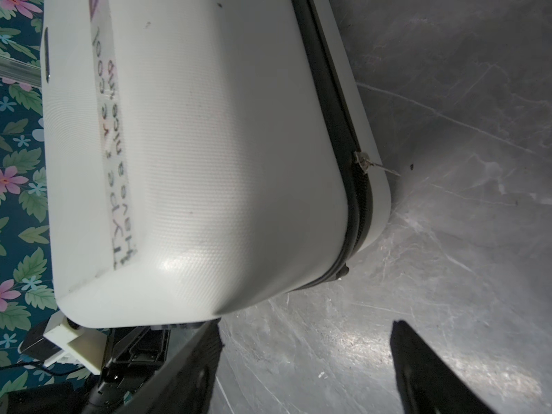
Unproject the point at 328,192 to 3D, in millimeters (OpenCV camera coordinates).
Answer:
(26, -6, 109)

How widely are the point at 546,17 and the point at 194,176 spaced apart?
266mm

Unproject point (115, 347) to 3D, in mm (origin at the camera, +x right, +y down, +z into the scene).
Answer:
(-204, 170, 332)

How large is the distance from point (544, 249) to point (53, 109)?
0.407 metres

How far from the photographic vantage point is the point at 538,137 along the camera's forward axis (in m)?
0.148

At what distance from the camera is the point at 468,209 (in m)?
0.179

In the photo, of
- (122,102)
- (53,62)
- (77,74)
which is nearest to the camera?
(122,102)

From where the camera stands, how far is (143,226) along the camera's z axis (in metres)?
0.091

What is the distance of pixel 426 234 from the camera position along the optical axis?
0.202 metres

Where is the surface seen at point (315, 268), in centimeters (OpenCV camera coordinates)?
(2.0, 2.9, 11.5)

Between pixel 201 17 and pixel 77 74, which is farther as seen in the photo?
pixel 77 74

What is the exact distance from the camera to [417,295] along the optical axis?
0.678ft

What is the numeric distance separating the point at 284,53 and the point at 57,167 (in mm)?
210

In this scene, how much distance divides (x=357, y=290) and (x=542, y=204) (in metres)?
0.170

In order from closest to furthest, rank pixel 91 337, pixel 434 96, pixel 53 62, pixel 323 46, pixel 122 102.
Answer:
pixel 122 102 → pixel 323 46 → pixel 434 96 → pixel 53 62 → pixel 91 337

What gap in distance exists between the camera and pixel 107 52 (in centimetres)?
11.7

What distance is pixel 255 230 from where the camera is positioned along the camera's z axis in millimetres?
83

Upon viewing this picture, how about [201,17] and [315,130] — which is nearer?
[201,17]

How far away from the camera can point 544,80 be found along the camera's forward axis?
5.73 inches

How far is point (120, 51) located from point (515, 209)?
263 millimetres

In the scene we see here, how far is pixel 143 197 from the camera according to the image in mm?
92

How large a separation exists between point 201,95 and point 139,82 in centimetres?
2.9

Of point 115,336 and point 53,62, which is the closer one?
point 53,62
